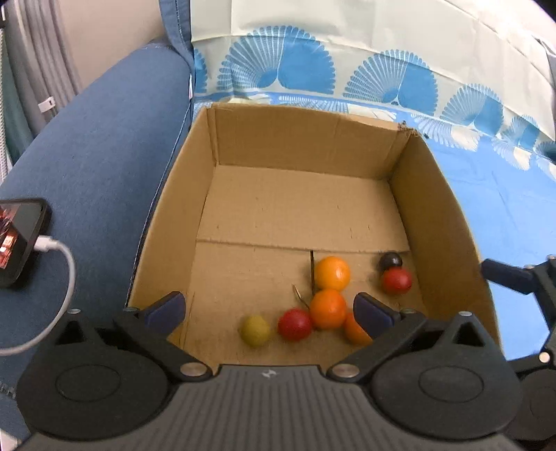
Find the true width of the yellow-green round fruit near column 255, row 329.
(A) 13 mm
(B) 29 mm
(B)
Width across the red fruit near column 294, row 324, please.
32 mm.
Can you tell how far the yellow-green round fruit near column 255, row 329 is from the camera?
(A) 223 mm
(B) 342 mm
(A)
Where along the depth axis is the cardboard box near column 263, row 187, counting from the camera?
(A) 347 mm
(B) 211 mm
(A)
